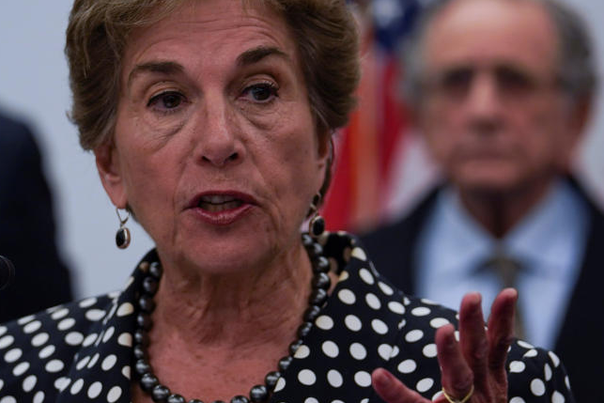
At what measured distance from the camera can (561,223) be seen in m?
8.85

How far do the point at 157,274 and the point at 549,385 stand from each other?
934mm

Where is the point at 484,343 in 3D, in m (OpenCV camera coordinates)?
(0.20, 0.15, 3.49)

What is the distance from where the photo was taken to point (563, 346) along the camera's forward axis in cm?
784

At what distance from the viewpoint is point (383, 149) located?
10.6 m

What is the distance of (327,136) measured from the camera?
4962mm

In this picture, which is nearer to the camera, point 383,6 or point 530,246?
point 530,246

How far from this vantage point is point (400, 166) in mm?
10497

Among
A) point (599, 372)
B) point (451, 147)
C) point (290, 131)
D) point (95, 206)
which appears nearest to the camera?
point (290, 131)

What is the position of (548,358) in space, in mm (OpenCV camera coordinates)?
(338, 215, 4469)

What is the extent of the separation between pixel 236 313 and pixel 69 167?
6.09 meters

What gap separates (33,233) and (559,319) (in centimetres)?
143

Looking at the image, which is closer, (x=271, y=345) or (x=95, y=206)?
(x=271, y=345)

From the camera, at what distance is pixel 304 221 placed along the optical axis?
4.86m

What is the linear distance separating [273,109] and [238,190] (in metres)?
0.17

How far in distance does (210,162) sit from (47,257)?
292cm

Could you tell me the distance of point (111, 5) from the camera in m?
4.69

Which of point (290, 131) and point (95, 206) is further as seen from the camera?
point (95, 206)

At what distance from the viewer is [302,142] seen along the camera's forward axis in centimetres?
469

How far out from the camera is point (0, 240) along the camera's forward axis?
7.31 m

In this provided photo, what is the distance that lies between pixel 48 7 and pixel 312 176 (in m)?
6.19

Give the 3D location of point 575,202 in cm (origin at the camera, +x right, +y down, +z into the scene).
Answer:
(74, 0, 884)

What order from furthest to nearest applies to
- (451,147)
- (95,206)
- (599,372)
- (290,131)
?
(95,206) → (451,147) → (599,372) → (290,131)
